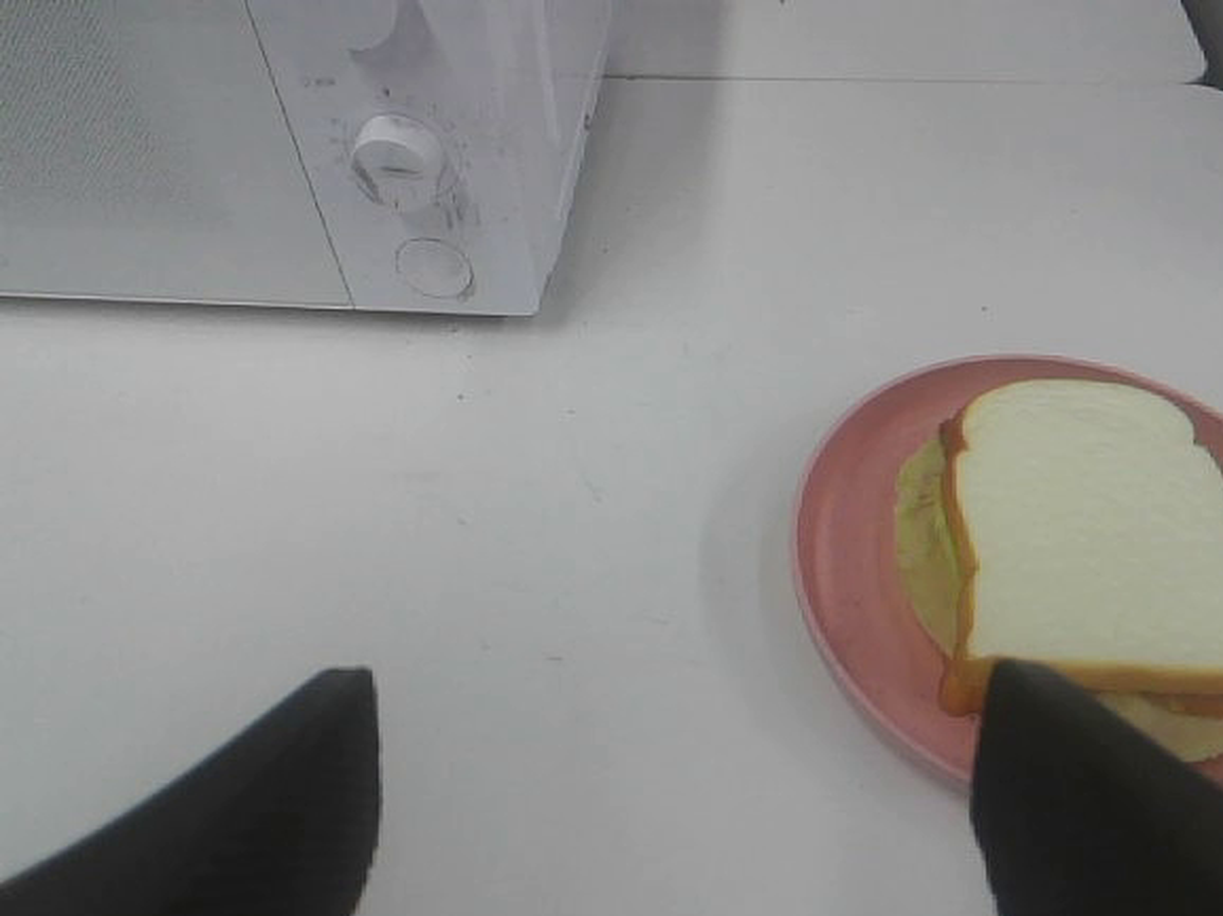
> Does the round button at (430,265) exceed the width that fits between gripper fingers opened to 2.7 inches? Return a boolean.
false
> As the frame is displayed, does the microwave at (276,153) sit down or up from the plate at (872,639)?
up
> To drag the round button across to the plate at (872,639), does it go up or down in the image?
down
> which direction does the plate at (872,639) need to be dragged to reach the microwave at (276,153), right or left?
left
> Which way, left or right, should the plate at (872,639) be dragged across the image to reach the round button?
left
